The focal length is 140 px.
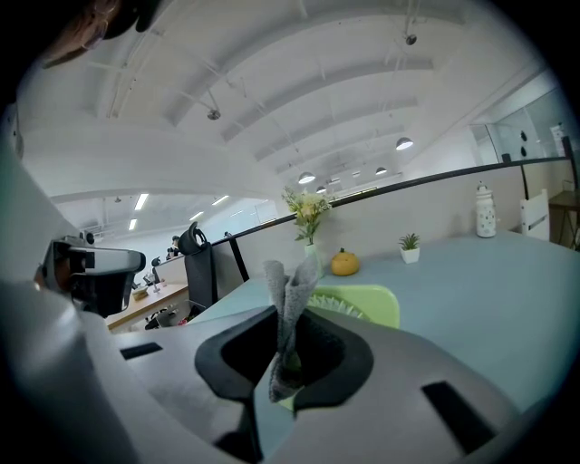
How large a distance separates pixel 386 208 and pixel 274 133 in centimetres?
390.7

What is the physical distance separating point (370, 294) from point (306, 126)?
4397 millimetres

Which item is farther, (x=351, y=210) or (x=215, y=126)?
(x=215, y=126)

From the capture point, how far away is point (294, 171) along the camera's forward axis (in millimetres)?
5196

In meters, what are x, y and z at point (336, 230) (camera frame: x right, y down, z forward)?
(0.194, -0.023, 0.547)

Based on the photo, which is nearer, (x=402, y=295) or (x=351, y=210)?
(x=402, y=295)

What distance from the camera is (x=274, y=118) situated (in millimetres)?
2672

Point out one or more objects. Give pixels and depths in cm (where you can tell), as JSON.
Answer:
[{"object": "grey cloth", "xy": [288, 291]}, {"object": "light green fan", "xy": [372, 306], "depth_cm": 8.9}]

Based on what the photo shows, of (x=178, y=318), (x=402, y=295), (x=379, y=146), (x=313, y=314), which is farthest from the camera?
(x=379, y=146)

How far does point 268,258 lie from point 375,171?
615.4 cm

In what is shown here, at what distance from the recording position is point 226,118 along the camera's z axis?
7.300ft

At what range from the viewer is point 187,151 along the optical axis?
2.14 m

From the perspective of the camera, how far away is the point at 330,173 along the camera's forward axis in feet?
17.72

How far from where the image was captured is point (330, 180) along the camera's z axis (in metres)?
5.55

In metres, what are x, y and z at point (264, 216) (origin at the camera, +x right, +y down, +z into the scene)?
(-1.022, -0.801, 5.345)

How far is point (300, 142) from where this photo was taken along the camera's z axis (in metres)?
3.72

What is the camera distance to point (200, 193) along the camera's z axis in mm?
2534

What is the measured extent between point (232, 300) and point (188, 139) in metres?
3.42
